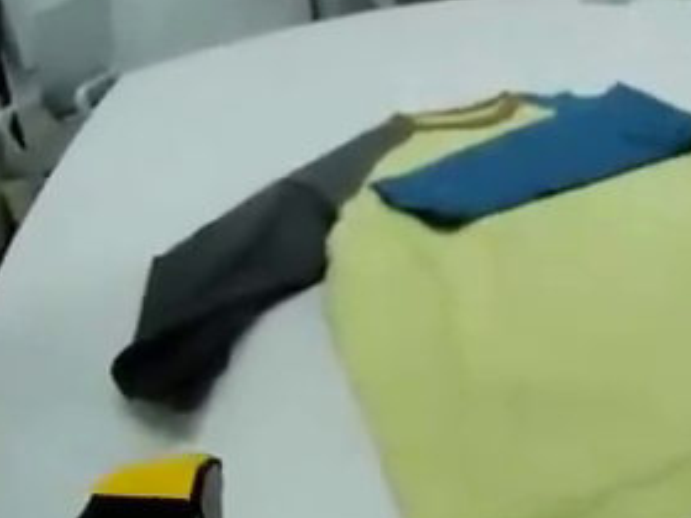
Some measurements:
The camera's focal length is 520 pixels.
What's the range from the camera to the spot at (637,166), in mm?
358 millimeters
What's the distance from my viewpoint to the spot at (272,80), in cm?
73.4 centimeters
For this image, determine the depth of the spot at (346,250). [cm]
33.7 centimeters
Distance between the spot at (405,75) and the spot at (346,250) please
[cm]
38.5 centimeters
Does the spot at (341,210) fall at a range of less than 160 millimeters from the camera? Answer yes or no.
No
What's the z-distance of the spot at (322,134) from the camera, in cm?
52.1 centimeters
